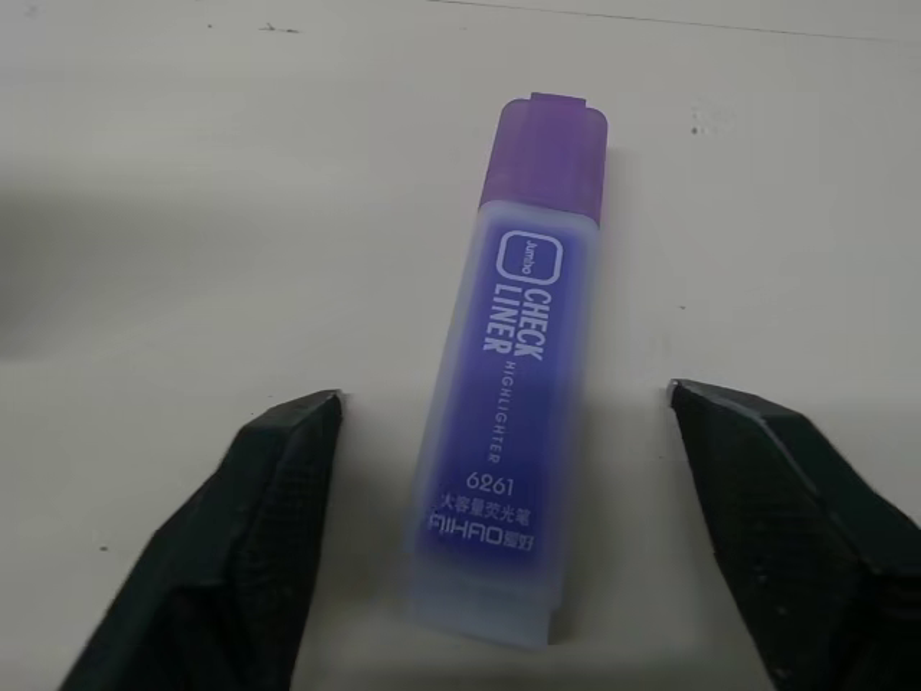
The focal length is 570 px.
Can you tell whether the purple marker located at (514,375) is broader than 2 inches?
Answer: no
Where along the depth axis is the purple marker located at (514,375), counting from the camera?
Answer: The depth is 9.1 centimeters.
